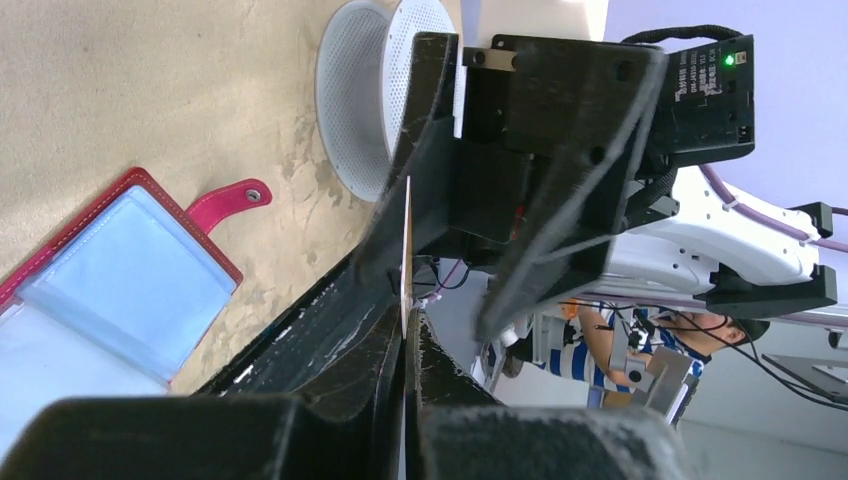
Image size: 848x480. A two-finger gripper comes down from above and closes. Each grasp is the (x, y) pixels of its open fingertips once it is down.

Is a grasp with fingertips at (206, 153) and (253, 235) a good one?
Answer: Yes

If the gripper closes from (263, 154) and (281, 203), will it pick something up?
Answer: No

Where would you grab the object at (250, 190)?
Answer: [[214, 170], [243, 224]]

